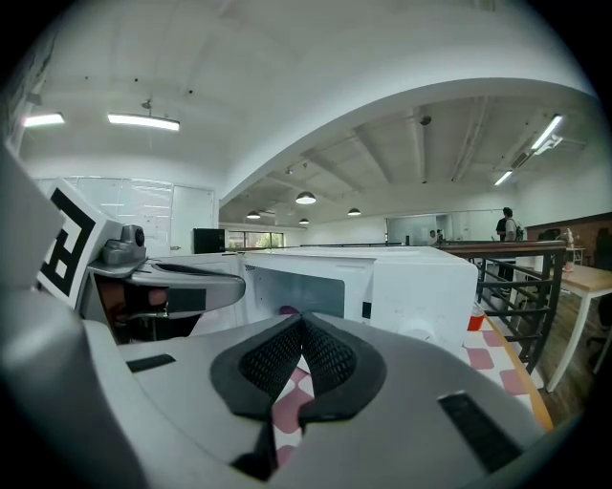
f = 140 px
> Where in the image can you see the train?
I can't tell, because I don't see any train.
